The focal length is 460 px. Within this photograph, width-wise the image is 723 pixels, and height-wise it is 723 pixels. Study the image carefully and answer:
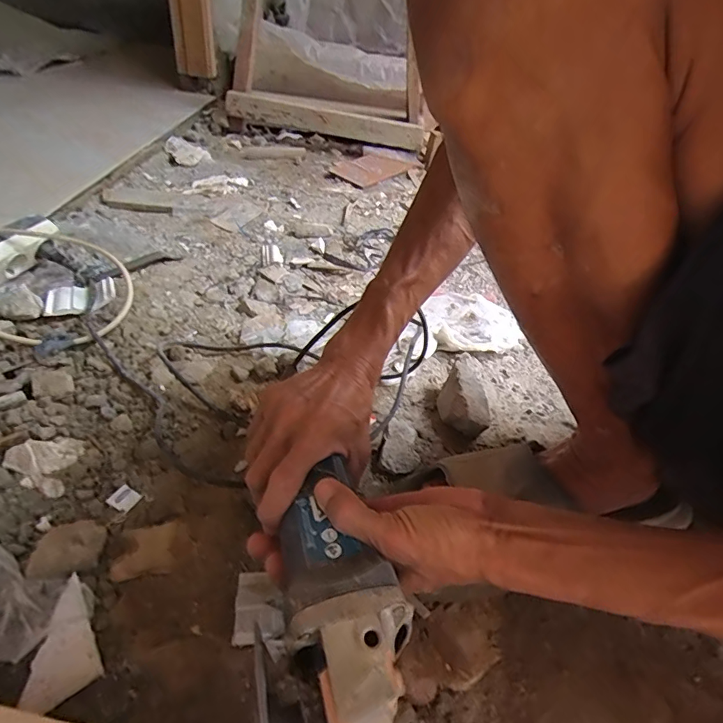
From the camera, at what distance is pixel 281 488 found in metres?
0.324

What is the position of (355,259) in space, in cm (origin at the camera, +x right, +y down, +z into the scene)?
(-1.1, -19.0, 85.9)

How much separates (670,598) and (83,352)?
62.5 cm

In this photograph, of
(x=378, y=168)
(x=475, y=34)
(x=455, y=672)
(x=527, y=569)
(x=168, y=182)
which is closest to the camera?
(x=475, y=34)

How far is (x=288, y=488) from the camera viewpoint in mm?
325

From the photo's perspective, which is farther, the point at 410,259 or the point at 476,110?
the point at 410,259

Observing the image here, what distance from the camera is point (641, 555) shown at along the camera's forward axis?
268 mm

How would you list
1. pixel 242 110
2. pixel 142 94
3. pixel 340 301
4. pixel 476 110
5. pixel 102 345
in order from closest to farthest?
pixel 476 110 → pixel 102 345 → pixel 340 301 → pixel 242 110 → pixel 142 94

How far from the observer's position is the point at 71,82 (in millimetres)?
1954

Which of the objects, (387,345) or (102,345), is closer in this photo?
(387,345)

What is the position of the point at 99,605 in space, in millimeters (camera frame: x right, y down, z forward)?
(-203, 189, 357)

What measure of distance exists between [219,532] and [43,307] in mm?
411

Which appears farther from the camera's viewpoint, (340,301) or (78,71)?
(78,71)

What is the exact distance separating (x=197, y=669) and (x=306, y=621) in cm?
14.4

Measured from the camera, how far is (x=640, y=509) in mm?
436

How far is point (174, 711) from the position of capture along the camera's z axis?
319 millimetres

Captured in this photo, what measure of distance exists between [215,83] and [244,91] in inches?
16.24

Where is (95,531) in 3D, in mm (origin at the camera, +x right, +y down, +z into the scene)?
(-231, 148, 399)

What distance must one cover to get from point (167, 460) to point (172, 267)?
0.414 meters

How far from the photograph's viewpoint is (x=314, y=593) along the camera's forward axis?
267mm

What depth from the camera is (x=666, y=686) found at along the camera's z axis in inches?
13.80

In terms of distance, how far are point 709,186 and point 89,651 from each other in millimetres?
461

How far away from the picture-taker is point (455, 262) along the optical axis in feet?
1.489
